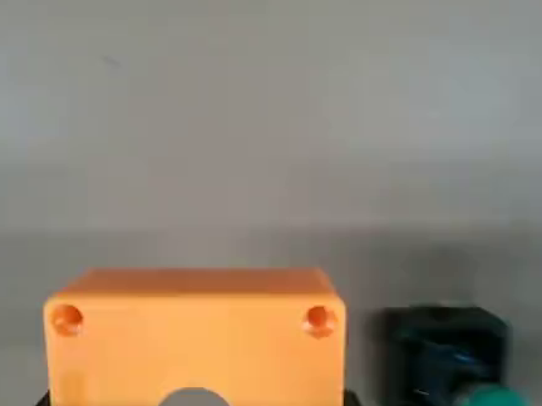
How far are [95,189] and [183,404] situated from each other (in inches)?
6.30

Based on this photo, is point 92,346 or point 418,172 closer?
point 92,346

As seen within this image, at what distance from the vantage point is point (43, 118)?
296 mm

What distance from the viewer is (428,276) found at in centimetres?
33.7

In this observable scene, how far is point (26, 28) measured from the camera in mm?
289

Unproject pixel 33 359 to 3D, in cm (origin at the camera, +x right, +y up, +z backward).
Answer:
(-16.2, -10.6, -31.1)

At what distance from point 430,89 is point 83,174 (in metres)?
0.226

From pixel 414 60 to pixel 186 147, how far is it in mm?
152

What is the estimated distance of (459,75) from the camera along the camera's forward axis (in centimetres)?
32.3

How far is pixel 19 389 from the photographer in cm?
31.3

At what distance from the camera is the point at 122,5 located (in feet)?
0.964

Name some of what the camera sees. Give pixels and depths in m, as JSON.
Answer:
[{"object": "orange button box", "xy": [196, 402], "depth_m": 0.328}]

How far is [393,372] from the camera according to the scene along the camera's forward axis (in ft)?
1.037

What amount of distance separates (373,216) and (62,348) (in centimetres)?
24.4

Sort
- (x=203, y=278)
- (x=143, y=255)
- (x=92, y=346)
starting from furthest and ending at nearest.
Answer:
(x=143, y=255) → (x=203, y=278) → (x=92, y=346)

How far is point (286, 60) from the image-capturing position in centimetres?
30.9

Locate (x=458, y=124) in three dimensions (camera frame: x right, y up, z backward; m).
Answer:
(0.119, 0.049, -0.327)
